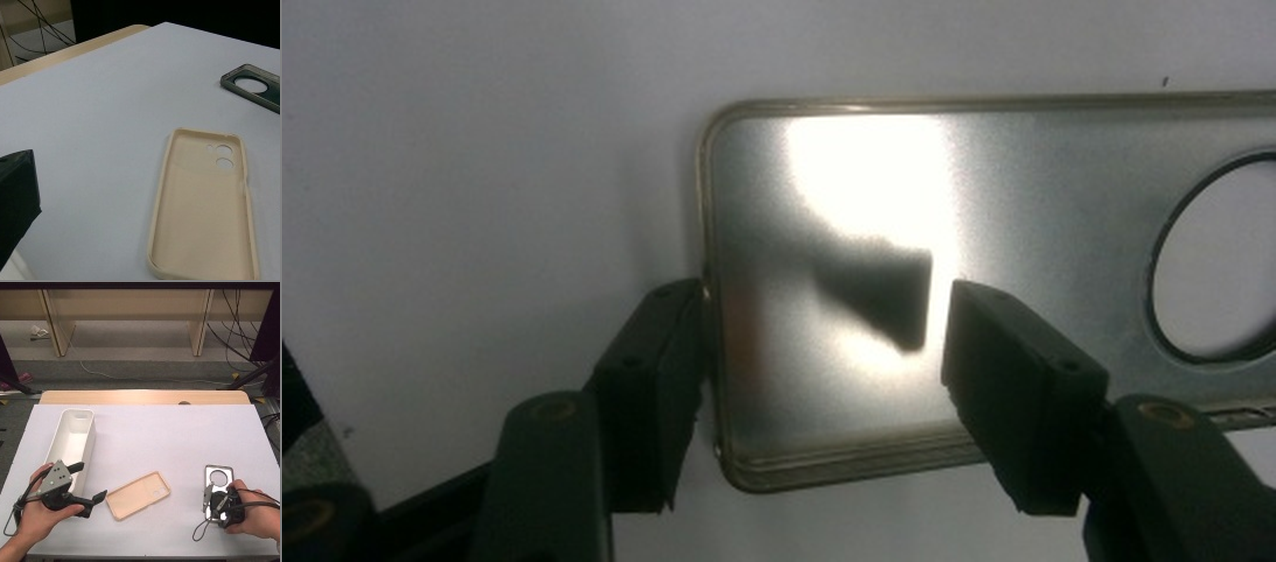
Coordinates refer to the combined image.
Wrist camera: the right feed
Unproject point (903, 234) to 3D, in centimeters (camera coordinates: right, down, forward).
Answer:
(2.7, -1.0, 10.9)

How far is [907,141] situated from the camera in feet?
0.336

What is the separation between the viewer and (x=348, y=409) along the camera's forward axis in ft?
0.329

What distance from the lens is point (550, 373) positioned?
104 millimetres

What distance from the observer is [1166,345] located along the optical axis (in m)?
0.128

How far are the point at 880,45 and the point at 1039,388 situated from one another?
0.219ft

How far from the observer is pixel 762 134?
9.7cm

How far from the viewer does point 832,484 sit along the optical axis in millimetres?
120

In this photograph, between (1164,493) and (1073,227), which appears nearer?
(1164,493)

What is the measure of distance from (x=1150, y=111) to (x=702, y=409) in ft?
0.383

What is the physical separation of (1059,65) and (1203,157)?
1.72 inches

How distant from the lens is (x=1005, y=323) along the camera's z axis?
0.251 ft

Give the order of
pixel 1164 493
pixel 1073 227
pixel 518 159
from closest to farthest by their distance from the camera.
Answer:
pixel 1164 493
pixel 518 159
pixel 1073 227

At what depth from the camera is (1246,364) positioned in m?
0.132

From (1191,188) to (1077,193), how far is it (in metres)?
0.028

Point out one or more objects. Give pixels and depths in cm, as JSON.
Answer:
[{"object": "dark phone case", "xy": [986, 270], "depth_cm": 11.3}]

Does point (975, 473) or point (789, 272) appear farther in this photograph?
point (975, 473)

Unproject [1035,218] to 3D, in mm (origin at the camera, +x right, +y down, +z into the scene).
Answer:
(57, -14, 112)
